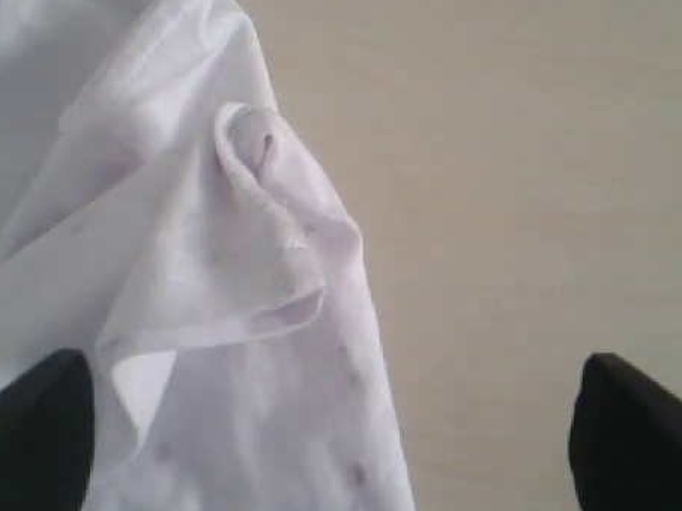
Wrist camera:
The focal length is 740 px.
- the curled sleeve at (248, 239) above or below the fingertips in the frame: Above.
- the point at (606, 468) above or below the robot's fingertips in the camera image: Below.
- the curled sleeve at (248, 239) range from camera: 193 mm.
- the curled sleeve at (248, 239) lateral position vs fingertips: Left: 24 mm.
